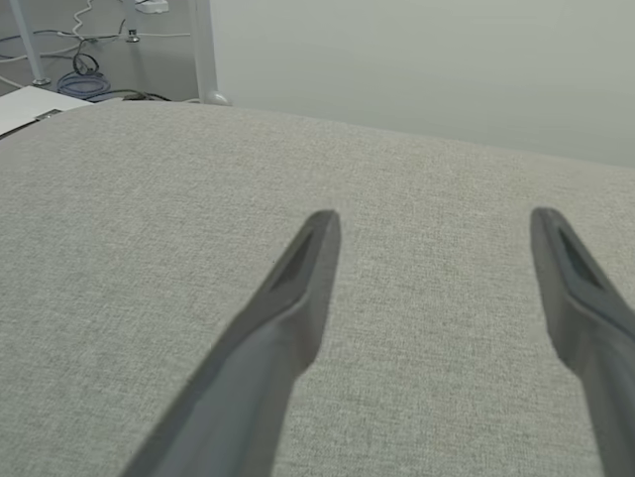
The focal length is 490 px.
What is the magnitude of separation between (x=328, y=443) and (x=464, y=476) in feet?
0.183

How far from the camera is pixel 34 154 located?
389 mm

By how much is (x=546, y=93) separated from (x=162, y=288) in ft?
1.715

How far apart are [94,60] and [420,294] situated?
1.368 meters

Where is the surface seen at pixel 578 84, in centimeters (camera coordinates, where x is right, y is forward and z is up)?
(32.8, 55.2, 19.5)

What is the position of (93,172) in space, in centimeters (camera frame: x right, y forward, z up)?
(-15.1, 36.0, 4.7)

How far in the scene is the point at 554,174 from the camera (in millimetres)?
364

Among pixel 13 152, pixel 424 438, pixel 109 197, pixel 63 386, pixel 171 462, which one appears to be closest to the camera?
pixel 171 462

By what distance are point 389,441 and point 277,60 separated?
571 mm

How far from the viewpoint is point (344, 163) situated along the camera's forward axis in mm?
369

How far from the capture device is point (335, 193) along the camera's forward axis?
33.3 centimetres

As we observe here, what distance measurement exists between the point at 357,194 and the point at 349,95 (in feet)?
1.225

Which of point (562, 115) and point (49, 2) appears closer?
point (562, 115)

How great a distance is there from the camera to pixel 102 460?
0.679ft

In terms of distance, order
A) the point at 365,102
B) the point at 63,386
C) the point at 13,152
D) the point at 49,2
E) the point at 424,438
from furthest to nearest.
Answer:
the point at 49,2 > the point at 365,102 > the point at 13,152 > the point at 63,386 > the point at 424,438

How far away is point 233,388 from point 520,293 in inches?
8.86

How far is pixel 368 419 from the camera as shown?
0.693 feet

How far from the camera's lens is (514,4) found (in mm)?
517

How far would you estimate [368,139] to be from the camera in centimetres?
41.0

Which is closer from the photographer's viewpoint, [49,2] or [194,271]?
[194,271]

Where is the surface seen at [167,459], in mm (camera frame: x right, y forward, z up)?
(-17, 62, -25)

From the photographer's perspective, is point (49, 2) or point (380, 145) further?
point (49, 2)

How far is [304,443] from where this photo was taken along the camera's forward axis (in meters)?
0.206
